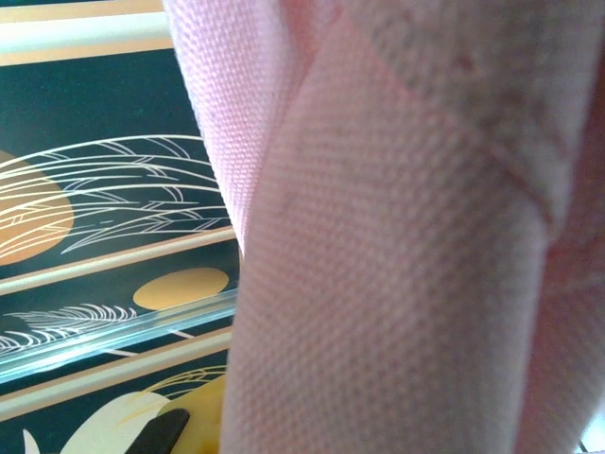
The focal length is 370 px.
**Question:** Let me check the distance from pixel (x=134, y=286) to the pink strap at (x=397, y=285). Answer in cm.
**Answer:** roughly 67.1 centimeters

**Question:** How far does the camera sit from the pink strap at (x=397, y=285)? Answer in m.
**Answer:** Estimated at 0.055 meters.

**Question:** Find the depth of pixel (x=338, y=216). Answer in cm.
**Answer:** Around 6.0 centimeters.

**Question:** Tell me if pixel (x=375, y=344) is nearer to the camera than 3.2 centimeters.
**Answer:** no

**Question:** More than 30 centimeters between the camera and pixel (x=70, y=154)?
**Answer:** yes

